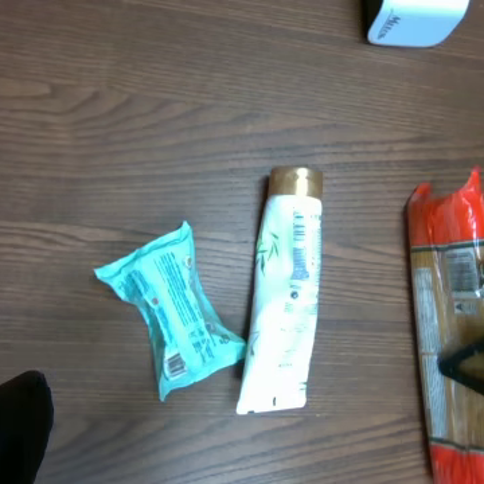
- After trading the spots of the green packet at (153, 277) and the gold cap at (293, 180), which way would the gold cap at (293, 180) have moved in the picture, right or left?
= left
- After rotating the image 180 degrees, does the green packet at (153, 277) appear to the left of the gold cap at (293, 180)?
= no
